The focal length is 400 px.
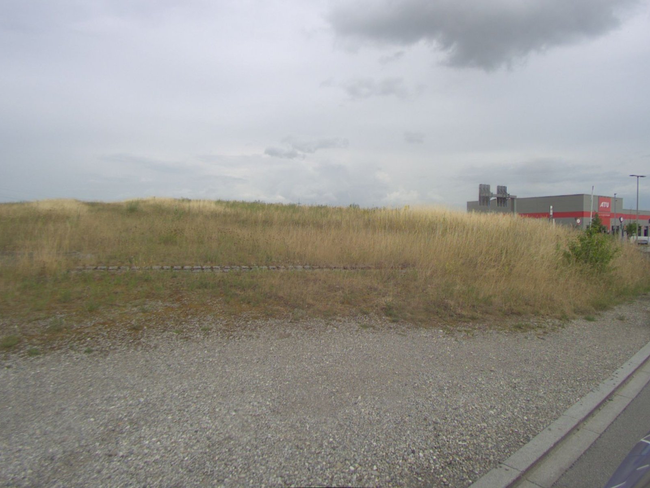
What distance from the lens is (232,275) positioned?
6915 millimetres

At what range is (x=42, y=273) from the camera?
654cm

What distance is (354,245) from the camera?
11333mm

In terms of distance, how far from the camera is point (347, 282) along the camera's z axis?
7262 millimetres

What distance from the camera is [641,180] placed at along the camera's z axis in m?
46.5

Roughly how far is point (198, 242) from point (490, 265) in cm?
762

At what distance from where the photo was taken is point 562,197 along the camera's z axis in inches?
2977

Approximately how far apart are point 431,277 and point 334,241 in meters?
4.19

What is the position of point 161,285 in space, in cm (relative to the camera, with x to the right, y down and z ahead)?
(-239, 59, 594)

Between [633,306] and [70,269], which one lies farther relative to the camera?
[633,306]

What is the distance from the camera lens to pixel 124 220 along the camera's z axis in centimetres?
1828

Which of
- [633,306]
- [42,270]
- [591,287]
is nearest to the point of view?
[42,270]

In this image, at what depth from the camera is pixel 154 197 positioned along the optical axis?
41158 mm

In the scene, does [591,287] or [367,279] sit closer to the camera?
[367,279]

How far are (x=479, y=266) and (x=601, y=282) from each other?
3170 mm

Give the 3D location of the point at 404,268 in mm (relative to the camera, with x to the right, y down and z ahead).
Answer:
(1773, 525, 8952)

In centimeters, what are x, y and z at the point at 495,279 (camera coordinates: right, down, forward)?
(360, 73, 846)

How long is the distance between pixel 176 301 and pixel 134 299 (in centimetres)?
60

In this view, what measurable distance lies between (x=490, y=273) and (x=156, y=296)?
258 inches

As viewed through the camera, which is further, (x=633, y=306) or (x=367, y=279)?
(x=633, y=306)

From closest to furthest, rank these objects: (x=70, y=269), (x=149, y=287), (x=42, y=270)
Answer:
1. (x=149, y=287)
2. (x=42, y=270)
3. (x=70, y=269)

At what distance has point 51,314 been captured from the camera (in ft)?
15.6

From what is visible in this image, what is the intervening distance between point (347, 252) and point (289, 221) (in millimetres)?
9273
